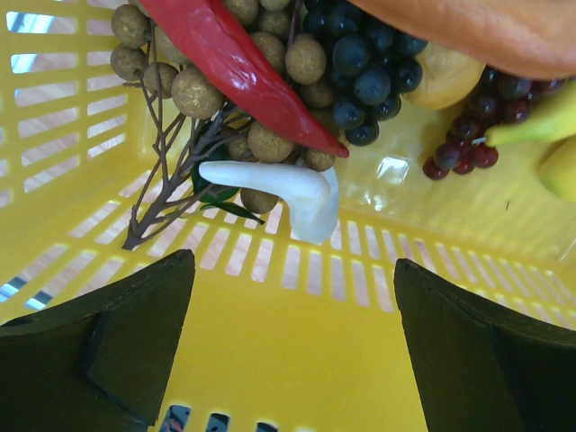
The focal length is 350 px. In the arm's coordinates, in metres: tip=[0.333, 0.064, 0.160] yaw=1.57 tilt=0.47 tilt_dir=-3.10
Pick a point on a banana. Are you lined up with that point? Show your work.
Banana: at (551, 123)
Spot straight below the gripper: (296, 207)
Offset right in the picture ≈ 0.157 m
Offset up in the picture ≈ 0.049 m
Picture right, in the arm's axes = (cos(yaw), sin(yaw)) = (cos(1.57), sin(1.57)) = (0.001, 1.000)
Picture up, in the arm's axes = (-sin(yaw), cos(yaw)) = (-1.000, 0.001)
Move = offset right × picture right + offset up × picture up = 0.157 × (0.001, 1.000) + 0.049 × (-1.000, 0.001) = (-0.049, 0.157) m
New position = tip + move = (0.333, 0.064) + (-0.049, 0.157) = (0.284, 0.221) m
Distance to move = √((-0.049)² + 0.157²) = 0.164 m
Lined up (within 0.02 m)? 0.164 ≥ 0.02, so no
